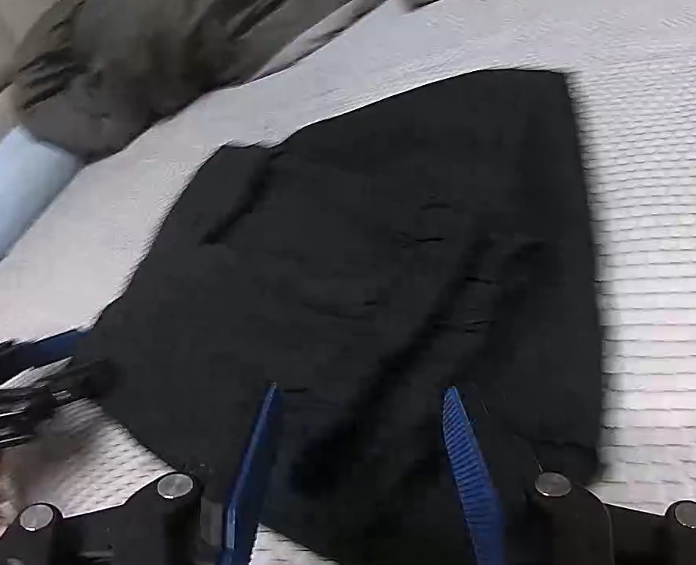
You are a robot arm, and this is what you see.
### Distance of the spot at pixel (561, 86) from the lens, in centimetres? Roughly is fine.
about 25 centimetres

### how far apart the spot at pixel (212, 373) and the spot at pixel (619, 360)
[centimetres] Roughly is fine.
about 19 centimetres

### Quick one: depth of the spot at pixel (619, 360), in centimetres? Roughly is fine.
about 16 centimetres

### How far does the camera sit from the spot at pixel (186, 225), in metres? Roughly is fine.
about 0.33 metres

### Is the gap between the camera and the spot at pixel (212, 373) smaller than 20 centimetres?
no

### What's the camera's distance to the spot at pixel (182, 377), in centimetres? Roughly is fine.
about 25 centimetres

